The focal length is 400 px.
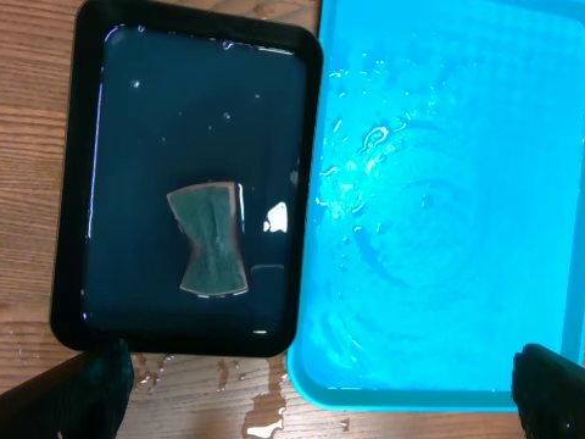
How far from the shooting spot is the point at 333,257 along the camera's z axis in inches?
14.35

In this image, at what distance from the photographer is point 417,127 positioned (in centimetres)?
36.9

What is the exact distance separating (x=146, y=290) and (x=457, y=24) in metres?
0.38

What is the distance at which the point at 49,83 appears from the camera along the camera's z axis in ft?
1.11

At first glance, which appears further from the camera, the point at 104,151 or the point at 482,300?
the point at 482,300

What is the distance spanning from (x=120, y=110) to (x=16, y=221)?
0.12 meters

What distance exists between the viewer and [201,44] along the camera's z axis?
0.34 meters

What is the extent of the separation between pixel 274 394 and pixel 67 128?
28.0 centimetres

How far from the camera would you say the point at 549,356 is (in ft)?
0.26

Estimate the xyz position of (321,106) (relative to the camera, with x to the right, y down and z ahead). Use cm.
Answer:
(2.7, -10.2, 35.8)

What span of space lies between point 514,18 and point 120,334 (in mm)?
473

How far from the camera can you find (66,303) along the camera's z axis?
0.32 meters

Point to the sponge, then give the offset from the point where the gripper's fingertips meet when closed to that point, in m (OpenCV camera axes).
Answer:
[210, 238], offset (-0.073, -0.019, 0.234)

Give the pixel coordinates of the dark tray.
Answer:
(117,122)

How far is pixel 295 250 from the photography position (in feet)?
1.17

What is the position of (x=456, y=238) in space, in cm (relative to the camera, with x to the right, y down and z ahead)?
(16.1, 1.9, 37.5)

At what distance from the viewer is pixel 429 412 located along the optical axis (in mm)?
379
